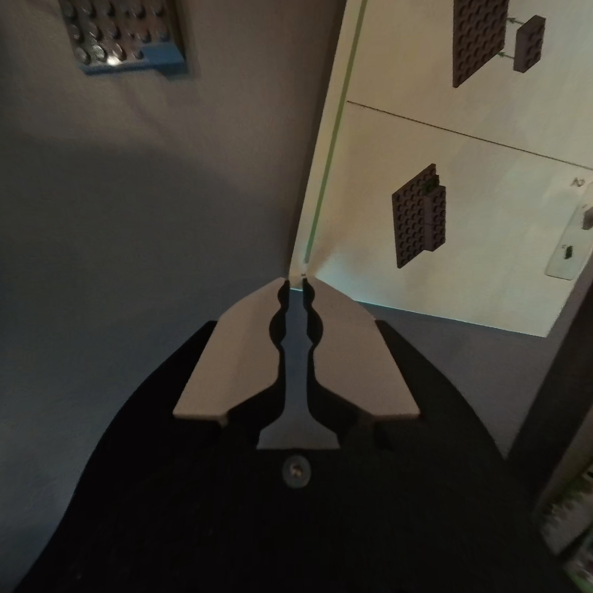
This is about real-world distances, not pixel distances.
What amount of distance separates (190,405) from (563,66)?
220 mm

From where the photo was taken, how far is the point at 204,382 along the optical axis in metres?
0.072

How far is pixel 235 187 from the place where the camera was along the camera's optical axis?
0.135 m

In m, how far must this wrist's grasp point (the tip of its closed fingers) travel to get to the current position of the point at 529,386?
0.187

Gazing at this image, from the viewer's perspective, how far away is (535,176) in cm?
13.7

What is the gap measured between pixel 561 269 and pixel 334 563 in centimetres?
20.4

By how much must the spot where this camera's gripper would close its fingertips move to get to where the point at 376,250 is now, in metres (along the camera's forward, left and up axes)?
(0.001, -0.047, 0.019)

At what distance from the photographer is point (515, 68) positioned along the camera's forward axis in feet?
0.398

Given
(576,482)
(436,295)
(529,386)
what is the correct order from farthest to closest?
(576,482) > (529,386) > (436,295)

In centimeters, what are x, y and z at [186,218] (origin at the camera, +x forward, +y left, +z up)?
(13.9, 6.2, 4.3)

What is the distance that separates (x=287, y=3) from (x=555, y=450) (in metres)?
0.343

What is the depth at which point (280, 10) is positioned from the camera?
0.115 meters

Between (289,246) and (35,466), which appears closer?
(289,246)

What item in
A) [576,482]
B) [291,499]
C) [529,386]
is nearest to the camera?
[291,499]

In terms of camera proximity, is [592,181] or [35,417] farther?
[35,417]

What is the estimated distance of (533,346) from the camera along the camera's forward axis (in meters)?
0.170

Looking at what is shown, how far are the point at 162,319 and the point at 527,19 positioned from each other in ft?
0.791

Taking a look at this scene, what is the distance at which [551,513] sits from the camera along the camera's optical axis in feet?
0.693

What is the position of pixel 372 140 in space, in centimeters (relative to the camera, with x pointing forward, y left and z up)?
(12.9, -4.0, 8.1)

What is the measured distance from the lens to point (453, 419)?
6.2 cm

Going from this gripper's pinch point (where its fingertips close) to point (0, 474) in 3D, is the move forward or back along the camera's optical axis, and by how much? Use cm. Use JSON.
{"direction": "forward", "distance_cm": 3.6}

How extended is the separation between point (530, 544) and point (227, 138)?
17.0cm

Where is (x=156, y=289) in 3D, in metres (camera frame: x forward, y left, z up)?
(0.149, 0.084, 0.004)

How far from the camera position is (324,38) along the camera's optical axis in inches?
4.68

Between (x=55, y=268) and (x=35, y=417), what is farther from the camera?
(x=35, y=417)

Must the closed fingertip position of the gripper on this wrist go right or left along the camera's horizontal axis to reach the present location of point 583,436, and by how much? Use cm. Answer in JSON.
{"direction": "right", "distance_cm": 22.5}

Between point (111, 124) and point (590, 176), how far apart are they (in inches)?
10.10
